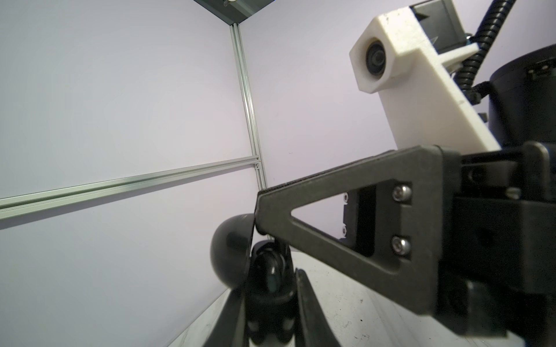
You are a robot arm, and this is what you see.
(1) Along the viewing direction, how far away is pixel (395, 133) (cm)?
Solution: about 13.0 centimetres
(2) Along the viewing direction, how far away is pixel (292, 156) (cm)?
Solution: about 83.1 centimetres
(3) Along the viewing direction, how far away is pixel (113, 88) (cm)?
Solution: about 44.6 centimetres
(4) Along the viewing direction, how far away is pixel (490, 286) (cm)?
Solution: about 7.0 centimetres
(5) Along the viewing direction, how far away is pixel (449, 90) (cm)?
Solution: about 9.3 centimetres
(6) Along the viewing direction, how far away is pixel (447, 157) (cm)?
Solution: about 8.0 centimetres
